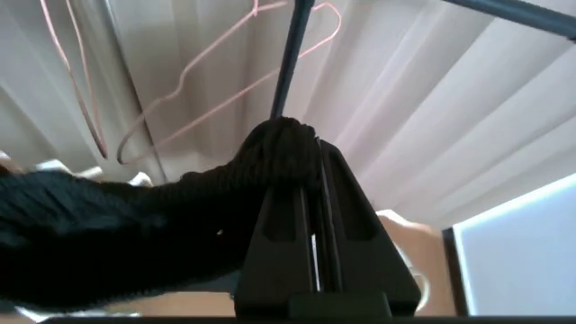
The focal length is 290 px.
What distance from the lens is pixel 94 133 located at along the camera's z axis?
103.1 cm

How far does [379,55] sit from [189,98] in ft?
1.809

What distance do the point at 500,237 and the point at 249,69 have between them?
1225mm

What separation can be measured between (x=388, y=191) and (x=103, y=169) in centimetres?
120.2

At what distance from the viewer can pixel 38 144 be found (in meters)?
1.174

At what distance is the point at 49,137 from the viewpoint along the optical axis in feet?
3.614

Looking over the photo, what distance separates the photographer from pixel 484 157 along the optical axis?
0.969 meters

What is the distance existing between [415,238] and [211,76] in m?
1.309

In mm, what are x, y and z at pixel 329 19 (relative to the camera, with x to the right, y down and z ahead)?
(96, -319, 639)

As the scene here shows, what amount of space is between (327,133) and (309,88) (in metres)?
0.194

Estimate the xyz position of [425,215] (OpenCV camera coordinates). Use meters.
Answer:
(0.684, 0.253, 1.429)

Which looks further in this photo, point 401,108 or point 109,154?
point 109,154

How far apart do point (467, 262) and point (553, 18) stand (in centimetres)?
134.9

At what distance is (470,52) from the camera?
0.641m

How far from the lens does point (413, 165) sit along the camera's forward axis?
105.0 cm

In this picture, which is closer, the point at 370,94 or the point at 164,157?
the point at 370,94

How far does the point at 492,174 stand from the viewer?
105.2 cm

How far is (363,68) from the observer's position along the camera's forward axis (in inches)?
28.56

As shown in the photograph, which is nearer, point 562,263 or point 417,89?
point 417,89

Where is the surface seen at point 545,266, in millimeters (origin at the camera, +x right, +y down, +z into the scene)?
(916, 362, 1019)

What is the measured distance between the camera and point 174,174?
1.251 meters
